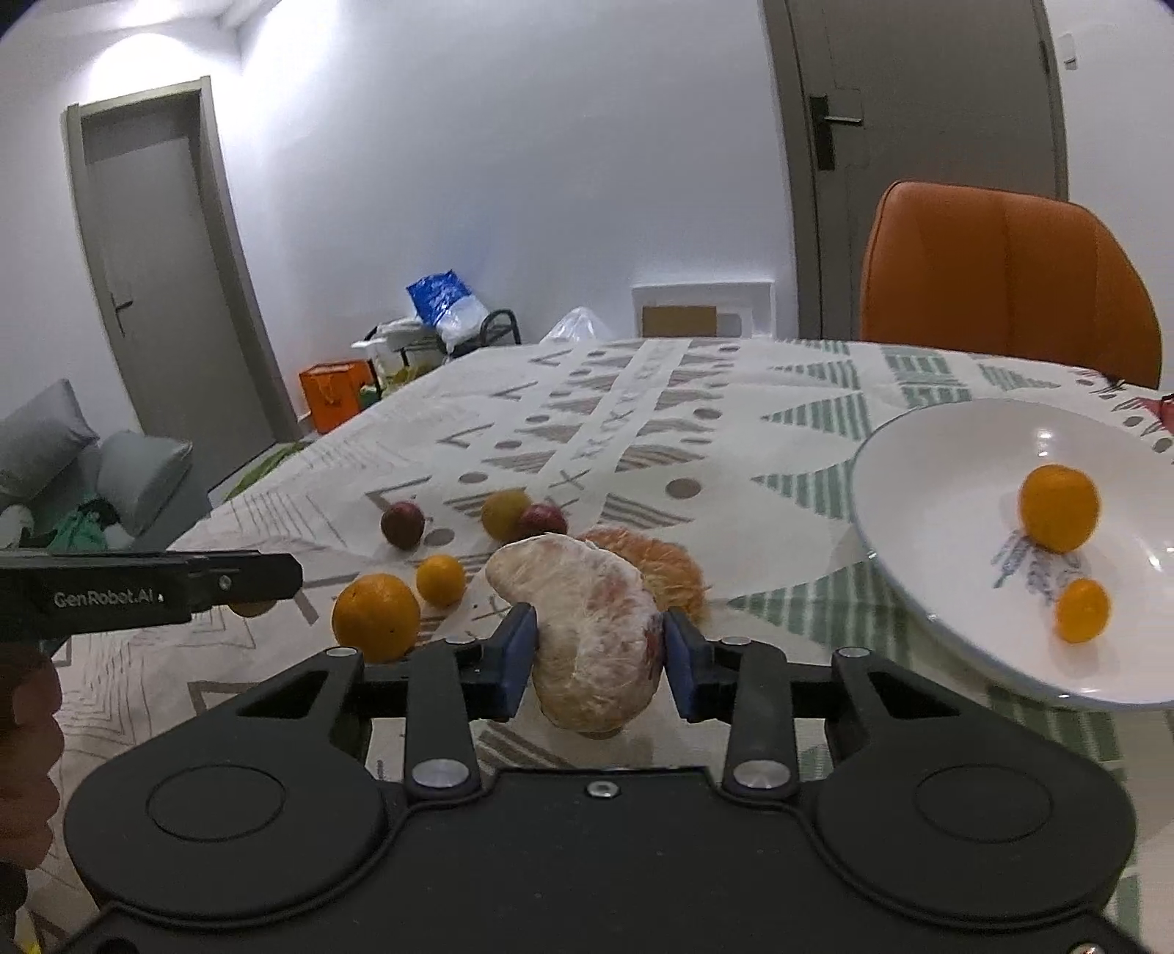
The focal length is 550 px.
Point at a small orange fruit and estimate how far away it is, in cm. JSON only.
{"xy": [1057, 498], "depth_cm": 18.0}
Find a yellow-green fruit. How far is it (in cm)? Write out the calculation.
Position in the image: (503, 508)
Edges: (496, 540), (511, 489)
Size in the image = sqrt((511 - 496)^2 + (540 - 489)^2) = 53 px
True size: about 2.7 cm
Distance = focal length * true size / size in the image = 550 * 2.7 / 53 = 28.0 cm
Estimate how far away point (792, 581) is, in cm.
22.0
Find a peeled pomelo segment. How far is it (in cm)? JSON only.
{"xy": [596, 660], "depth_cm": 12.2}
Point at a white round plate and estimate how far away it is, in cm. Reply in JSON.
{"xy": [939, 475], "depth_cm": 23.6}
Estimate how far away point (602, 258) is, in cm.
172.4
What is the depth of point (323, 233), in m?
2.08
